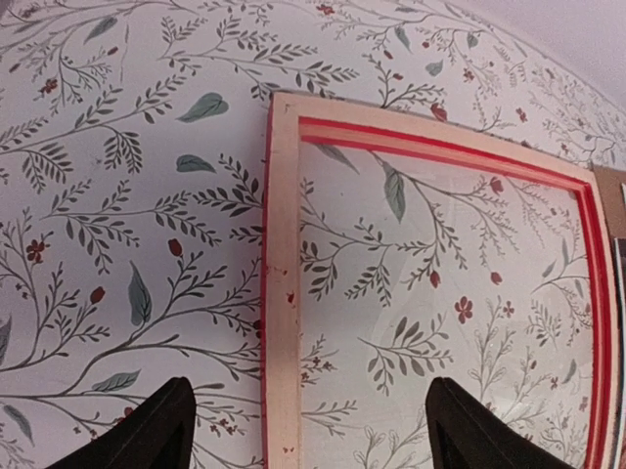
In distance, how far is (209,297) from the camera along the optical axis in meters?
0.164

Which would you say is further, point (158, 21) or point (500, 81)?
point (500, 81)

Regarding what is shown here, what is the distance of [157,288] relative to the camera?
0.516 feet

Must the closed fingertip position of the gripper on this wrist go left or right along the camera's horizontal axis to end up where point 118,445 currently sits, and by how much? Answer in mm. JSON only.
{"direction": "left", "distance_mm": 42}

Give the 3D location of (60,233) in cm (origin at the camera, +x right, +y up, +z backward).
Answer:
(-13.8, -0.2, -14.9)

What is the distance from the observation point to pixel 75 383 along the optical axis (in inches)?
5.20

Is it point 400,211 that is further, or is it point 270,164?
point 400,211

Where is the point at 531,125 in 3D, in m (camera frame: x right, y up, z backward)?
(0.224, 0.106, -0.275)

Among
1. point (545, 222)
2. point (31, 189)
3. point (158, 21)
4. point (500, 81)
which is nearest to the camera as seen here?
point (31, 189)

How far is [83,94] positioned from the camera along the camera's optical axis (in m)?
0.170

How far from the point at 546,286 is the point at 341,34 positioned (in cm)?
26.6

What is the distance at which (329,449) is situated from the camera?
6.18 inches

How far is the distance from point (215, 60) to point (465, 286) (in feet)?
0.743

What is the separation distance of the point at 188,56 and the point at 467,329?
0.858 ft

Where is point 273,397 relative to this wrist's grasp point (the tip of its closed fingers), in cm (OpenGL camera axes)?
(-1.7, -2.6, -4.8)

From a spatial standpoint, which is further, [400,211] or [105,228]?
[400,211]

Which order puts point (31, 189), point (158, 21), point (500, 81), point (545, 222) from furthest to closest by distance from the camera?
point (500, 81), point (545, 222), point (158, 21), point (31, 189)

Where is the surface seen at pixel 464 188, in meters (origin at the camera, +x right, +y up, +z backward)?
(0.112, 0.031, -0.225)

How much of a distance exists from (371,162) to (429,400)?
152mm

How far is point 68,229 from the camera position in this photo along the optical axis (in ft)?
0.495

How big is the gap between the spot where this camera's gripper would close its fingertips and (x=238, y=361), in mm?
76

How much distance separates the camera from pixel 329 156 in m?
0.201

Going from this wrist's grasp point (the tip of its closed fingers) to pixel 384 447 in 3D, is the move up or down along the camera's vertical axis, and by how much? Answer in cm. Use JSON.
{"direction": "down", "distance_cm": 7.7}

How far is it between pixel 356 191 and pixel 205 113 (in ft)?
0.341

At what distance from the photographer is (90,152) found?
0.164m

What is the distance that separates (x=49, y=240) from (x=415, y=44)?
0.312 meters

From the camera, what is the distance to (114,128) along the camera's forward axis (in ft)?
0.560
